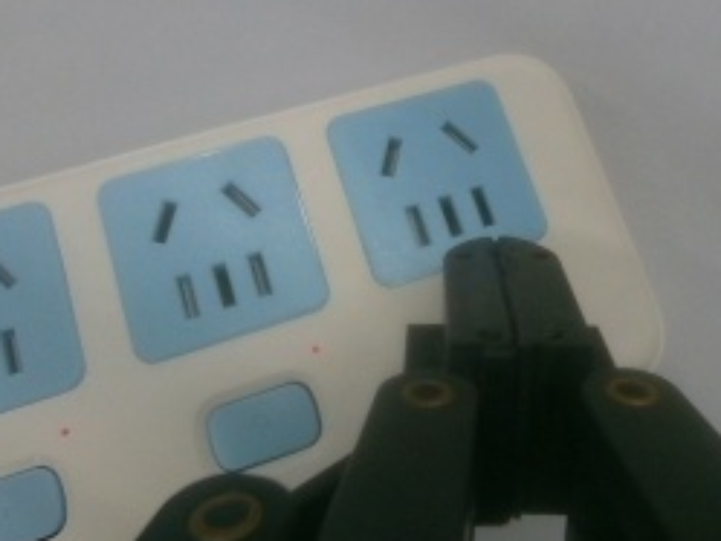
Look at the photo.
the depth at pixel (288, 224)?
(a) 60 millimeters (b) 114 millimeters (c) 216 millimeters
b
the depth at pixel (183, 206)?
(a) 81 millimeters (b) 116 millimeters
b
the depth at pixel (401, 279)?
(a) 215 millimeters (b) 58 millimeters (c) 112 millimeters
c
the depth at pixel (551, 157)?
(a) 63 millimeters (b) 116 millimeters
b
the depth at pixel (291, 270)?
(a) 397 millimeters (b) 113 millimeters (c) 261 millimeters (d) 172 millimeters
b
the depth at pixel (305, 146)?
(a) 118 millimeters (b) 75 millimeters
a
